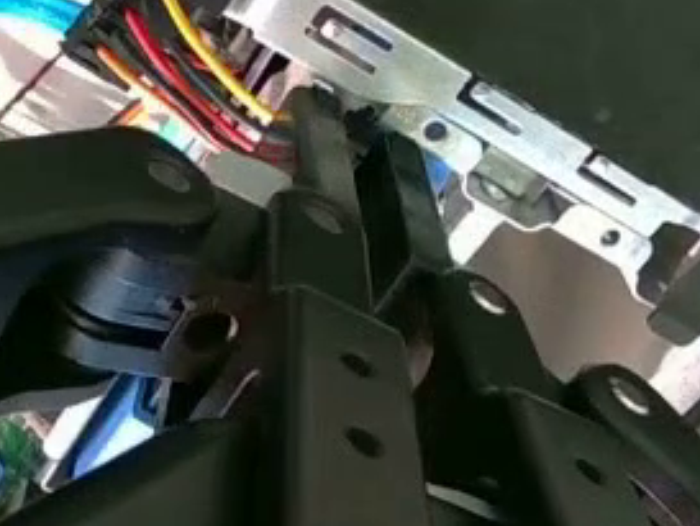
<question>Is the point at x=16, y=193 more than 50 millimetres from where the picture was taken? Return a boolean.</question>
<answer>True</answer>
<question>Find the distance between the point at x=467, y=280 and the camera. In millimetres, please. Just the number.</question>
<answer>139</answer>
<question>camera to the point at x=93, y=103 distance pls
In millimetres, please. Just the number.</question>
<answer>324</answer>
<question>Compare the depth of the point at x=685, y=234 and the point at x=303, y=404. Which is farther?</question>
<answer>point at x=685, y=234</answer>
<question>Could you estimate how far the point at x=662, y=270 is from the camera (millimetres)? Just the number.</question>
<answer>169</answer>
